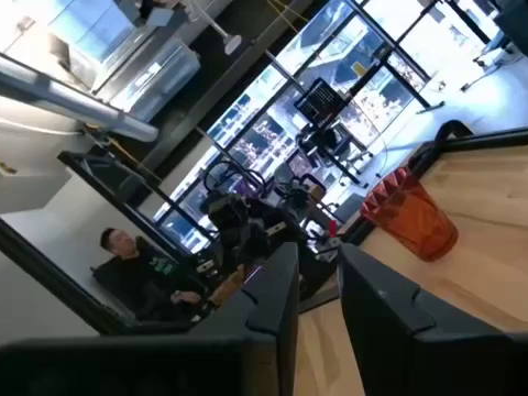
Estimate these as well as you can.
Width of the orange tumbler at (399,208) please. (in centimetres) 7.0
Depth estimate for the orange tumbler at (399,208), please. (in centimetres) 46.8
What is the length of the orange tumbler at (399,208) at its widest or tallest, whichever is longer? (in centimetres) 13.0
